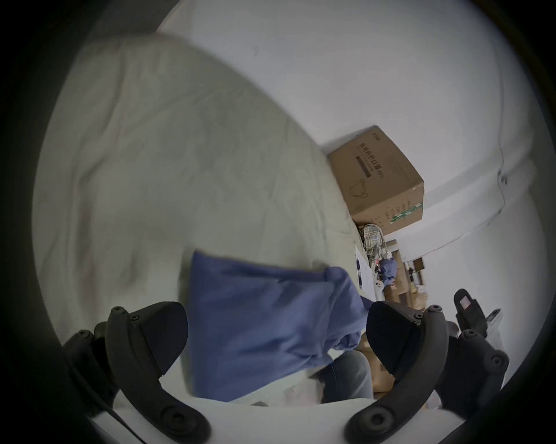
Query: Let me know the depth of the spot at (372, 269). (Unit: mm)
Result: about 867 millimeters
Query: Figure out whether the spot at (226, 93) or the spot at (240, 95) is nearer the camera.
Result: the spot at (226, 93)
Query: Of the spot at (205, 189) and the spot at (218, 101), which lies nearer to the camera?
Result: the spot at (205, 189)
